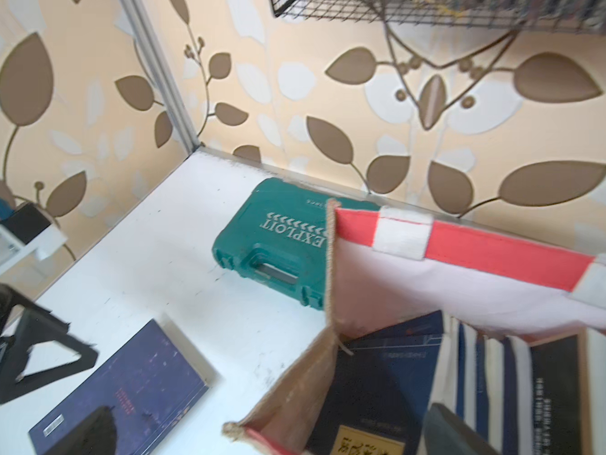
**Question:** Compared with the jaws, is the yellow title label seen at (371,454) on the left or the right?
**Answer:** Right.

**Question:** How far left or right of the fingertips is the dark book seen at (148,384)? No need to be exact. Say it as you would aloud.
**Answer:** Left seventeen centimetres.

**Question:** Given the gripper's current pointing direction, how far ahead of the fingertips is the dark book seen at (148,384)? No need to be exact. Say it as you would aloud.
**Answer:** Twenty-four centimetres.

**Question:** Give the depth of the yellow title label seen at (371,454) relative to the camera. No need to be exact. Say it as you would aloud.
**Answer:** Twenty-four centimetres.

**Question:** What's the approach distance from the fingertips to the green case seen at (269,244)? No need to be exact. Say it as you would aloud.
**Answer:** Thirty-nine centimetres.

